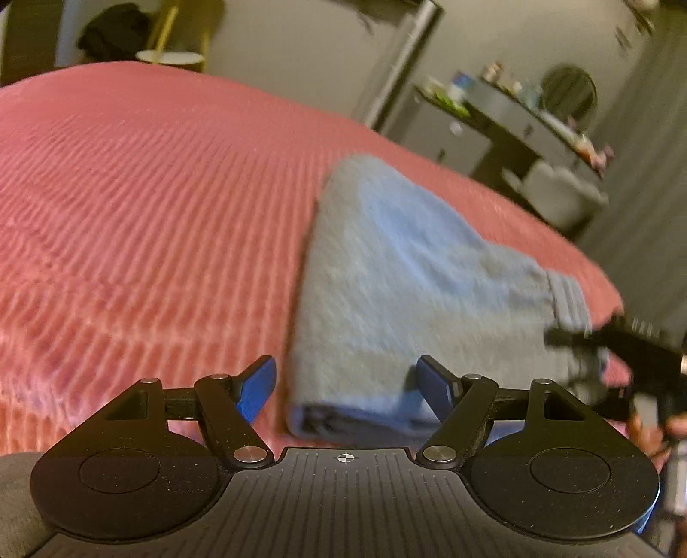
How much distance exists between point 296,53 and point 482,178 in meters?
1.25

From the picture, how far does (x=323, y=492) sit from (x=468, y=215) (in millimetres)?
545

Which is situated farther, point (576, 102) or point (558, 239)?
point (576, 102)

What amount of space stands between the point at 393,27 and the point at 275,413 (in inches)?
76.03

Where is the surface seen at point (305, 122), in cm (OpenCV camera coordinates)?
(-6.8, -28.6, 50.6)

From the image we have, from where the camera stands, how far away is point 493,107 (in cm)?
127.9

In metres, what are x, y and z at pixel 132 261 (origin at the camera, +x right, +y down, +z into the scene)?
(-0.162, -0.020, 0.208)

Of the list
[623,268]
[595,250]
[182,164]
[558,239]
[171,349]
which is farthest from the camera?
[595,250]

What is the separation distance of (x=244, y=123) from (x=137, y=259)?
299mm

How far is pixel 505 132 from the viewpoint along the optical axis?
4.424 feet

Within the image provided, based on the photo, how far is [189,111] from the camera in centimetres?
38.6

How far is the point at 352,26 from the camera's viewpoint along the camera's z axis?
1355mm

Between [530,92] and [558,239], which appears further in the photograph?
[530,92]

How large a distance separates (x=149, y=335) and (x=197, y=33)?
6.569 ft

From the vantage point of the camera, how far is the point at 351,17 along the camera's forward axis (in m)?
1.31

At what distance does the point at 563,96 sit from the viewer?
1381 mm

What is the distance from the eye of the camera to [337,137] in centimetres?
51.1

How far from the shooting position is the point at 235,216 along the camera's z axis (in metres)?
0.28

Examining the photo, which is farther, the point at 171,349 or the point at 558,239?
the point at 558,239

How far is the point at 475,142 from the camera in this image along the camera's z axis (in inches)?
54.01

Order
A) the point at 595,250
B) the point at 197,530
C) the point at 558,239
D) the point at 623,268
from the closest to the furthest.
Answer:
the point at 197,530
the point at 558,239
the point at 623,268
the point at 595,250

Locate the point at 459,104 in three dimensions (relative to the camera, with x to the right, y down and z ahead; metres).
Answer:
(0.619, -0.992, 1.474)

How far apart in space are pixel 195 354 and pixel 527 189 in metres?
1.66
